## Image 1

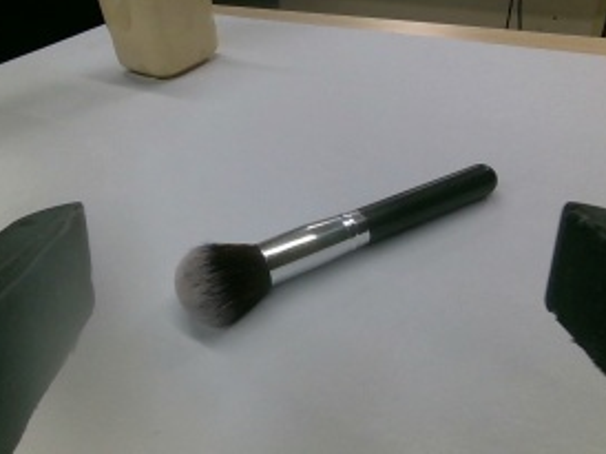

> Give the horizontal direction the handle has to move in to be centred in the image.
left
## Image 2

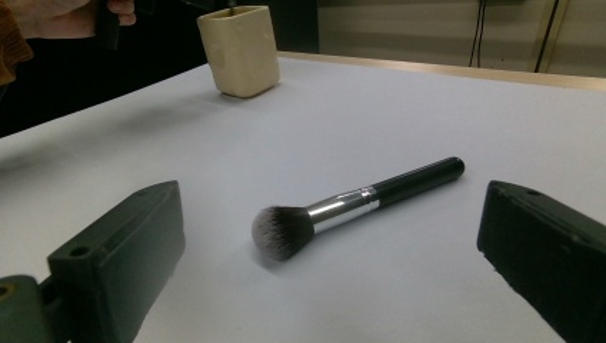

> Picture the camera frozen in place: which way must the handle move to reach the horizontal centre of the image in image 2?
left
